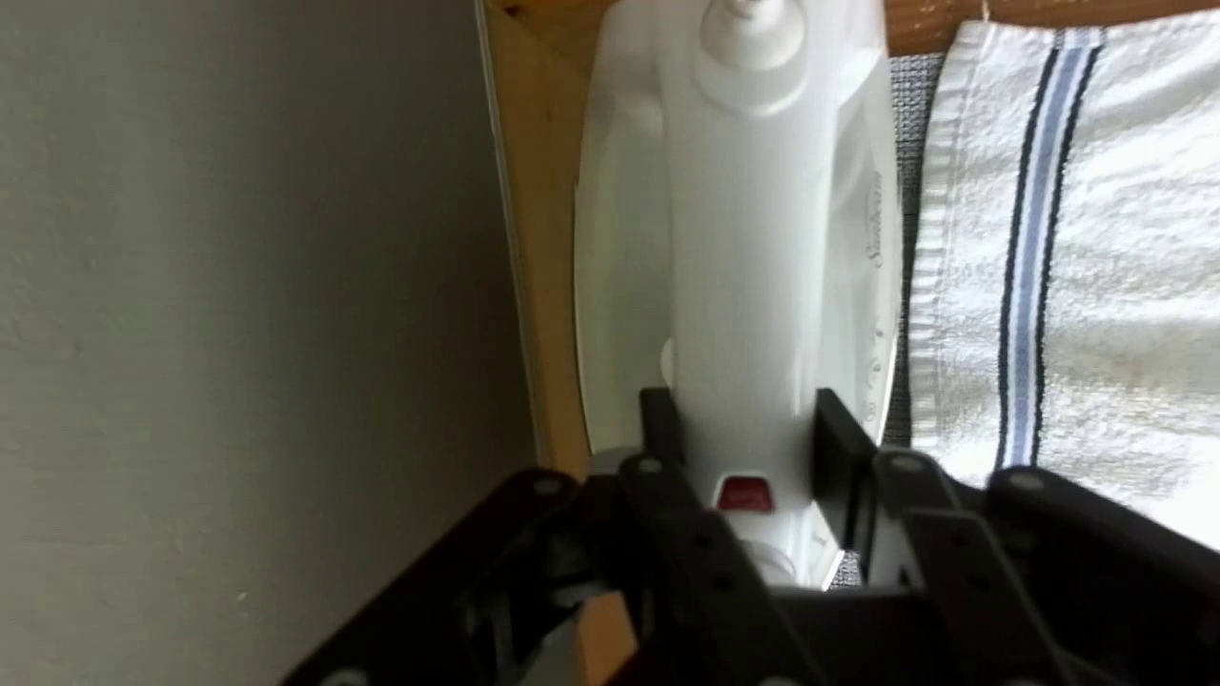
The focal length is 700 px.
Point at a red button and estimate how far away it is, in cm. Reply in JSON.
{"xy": [747, 489], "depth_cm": 15.3}
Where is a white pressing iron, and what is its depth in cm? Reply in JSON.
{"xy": [739, 260], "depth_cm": 14.4}
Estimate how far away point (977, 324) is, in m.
0.295
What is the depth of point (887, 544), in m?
0.110
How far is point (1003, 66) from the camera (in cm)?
27.2
